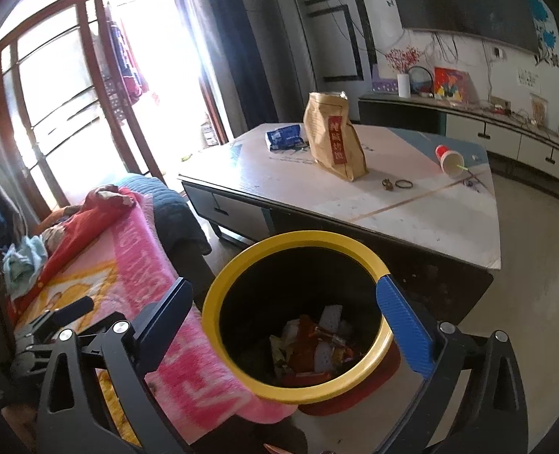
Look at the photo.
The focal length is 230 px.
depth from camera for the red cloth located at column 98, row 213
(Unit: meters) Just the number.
0.491
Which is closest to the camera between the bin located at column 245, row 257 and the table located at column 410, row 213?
bin
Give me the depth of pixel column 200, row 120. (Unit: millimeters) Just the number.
2628
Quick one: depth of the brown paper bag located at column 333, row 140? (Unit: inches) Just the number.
22.4
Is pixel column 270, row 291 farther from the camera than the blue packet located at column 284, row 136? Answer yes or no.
no
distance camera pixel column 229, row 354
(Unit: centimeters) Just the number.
27.0
